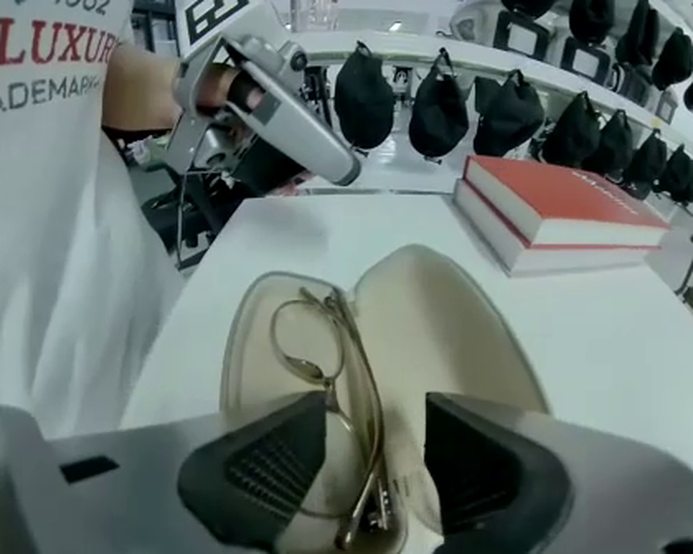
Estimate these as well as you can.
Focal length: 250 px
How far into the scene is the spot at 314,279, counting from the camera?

The spot at 314,279 sits 18.4 cm from the camera.

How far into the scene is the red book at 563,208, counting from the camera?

The red book at 563,208 sits 17.5 cm from the camera.

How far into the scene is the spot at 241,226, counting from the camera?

The spot at 241,226 sits 30.1 cm from the camera.

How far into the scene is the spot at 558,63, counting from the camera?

The spot at 558,63 sits 49.1 cm from the camera.

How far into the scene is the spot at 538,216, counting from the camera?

The spot at 538,216 sits 17.1 cm from the camera.

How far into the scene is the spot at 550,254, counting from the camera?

The spot at 550,254 sits 19.3 cm from the camera.

